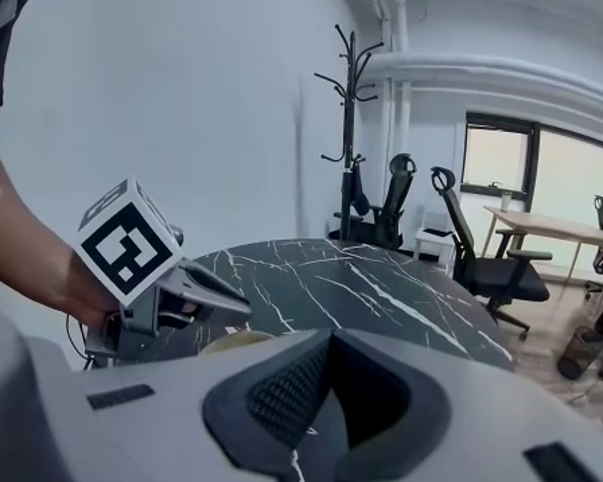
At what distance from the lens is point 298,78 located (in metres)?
1.016

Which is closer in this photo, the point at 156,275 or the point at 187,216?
the point at 156,275

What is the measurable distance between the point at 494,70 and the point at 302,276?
226.7 centimetres

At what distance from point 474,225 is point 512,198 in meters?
0.595

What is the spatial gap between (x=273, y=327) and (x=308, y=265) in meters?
0.255

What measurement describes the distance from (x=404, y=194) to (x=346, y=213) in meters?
0.827

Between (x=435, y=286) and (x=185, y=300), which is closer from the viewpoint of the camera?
(x=185, y=300)

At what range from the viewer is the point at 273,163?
1027 millimetres

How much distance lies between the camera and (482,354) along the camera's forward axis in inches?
9.02

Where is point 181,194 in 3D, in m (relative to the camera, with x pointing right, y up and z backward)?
(-0.420, 0.155, -0.655)

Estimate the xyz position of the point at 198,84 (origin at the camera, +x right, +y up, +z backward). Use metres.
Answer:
(-0.391, 0.552, -0.589)

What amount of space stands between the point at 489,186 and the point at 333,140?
197.6 centimetres

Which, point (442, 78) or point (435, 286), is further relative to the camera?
point (442, 78)

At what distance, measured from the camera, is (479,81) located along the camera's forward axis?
3.738 feet

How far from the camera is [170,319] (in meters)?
0.190

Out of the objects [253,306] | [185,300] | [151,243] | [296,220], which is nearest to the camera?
[151,243]

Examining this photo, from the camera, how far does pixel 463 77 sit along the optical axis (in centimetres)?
117.8

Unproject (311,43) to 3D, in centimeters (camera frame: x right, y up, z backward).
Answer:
(1.8, 131.7, -101.9)

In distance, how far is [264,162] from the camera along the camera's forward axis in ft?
3.183

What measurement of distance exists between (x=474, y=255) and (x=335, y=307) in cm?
105.7

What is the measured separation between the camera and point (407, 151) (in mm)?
1782

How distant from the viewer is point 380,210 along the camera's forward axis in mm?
1967

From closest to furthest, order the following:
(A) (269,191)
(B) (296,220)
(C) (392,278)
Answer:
(C) (392,278), (A) (269,191), (B) (296,220)
